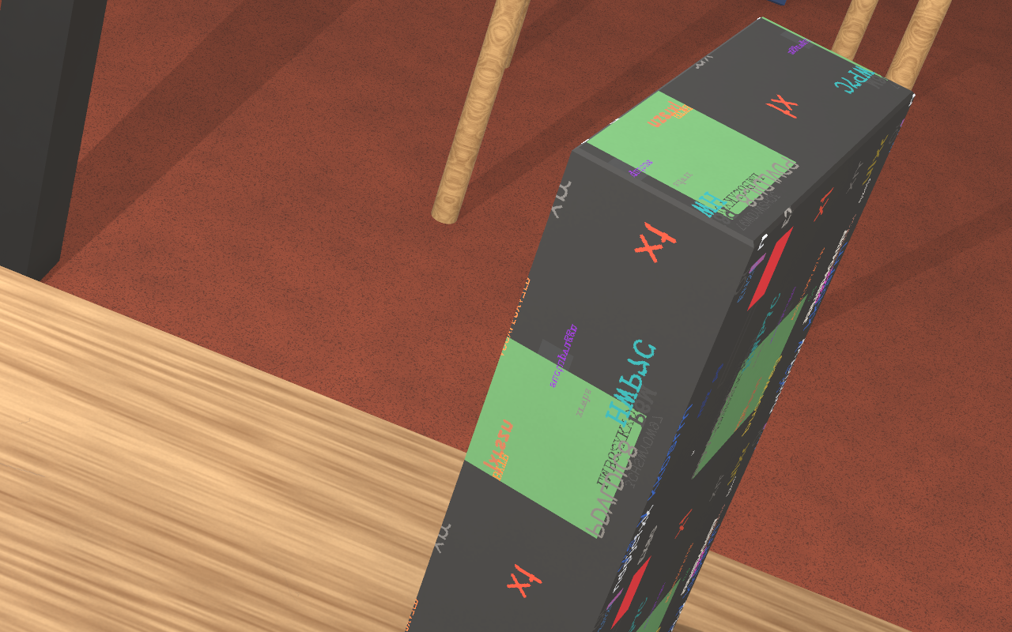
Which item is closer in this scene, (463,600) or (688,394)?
(688,394)

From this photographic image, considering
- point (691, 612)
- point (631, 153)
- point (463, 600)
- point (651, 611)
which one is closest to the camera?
point (631, 153)

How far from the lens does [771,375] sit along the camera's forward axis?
446 millimetres

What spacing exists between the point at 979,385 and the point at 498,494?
1749 mm

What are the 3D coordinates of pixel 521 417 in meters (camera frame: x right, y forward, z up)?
(0.003, 0.394, -0.020)

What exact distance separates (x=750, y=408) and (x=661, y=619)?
0.07 metres

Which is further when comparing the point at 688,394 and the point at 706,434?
the point at 706,434

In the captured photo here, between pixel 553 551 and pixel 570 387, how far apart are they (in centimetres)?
3.9

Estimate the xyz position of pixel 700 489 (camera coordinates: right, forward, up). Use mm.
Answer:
(43, 439, -39)

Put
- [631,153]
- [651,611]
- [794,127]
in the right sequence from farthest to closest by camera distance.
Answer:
1. [651,611]
2. [794,127]
3. [631,153]

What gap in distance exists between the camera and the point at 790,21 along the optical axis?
2718 mm

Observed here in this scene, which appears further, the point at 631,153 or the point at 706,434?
the point at 706,434

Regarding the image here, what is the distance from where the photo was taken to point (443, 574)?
0.42 meters

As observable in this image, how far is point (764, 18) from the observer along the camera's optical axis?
0.43 metres

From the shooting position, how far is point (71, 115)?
5.506 feet

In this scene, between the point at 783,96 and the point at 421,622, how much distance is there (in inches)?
5.39

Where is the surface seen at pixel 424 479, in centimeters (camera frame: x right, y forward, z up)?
(-2.3, 55.2, -4.6)

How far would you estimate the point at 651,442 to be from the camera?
1.249 feet

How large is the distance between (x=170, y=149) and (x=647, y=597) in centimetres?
162.6

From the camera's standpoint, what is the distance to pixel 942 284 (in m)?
2.23

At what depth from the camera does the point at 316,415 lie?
561mm

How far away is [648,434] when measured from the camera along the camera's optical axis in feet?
1.25

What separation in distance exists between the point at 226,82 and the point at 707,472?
5.839 feet
